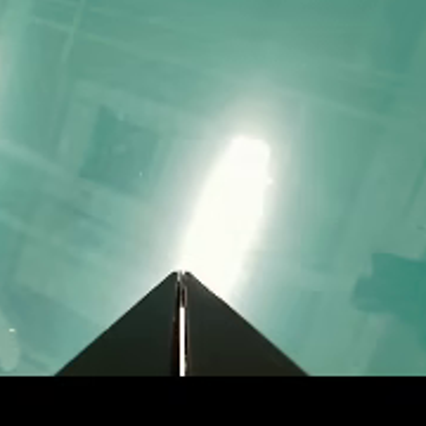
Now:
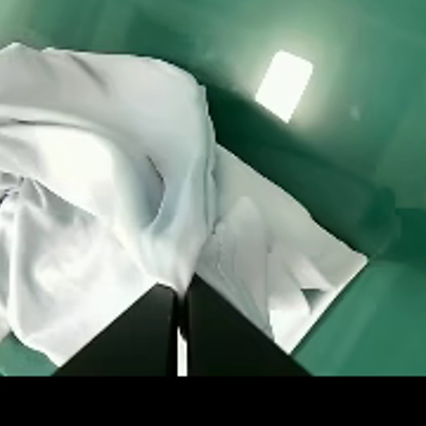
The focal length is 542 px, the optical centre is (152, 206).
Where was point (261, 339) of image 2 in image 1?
on the gripper
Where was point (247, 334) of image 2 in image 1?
on the gripper
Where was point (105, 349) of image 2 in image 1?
on the gripper
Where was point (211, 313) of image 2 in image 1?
on the gripper
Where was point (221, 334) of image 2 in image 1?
on the gripper
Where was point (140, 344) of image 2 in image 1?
on the gripper
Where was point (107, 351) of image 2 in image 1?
on the gripper
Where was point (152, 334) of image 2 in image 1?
on the gripper
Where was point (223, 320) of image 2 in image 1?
on the gripper
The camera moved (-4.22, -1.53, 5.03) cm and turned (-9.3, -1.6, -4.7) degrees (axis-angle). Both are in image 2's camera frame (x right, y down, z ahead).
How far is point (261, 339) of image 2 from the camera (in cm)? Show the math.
Same point in image 1: it moves with the camera, so can't triangulate
Depth ≈ 12.1 cm
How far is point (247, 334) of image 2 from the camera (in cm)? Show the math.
Same point in image 1: it moves with the camera, so can't triangulate
Depth ≈ 12.3 cm
